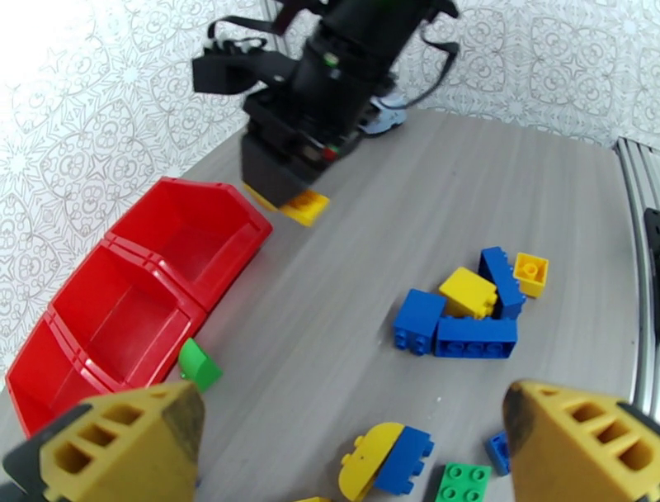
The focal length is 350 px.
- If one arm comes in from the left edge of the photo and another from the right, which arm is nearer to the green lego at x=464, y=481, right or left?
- Right.
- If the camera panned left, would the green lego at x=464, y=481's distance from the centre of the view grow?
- Yes.
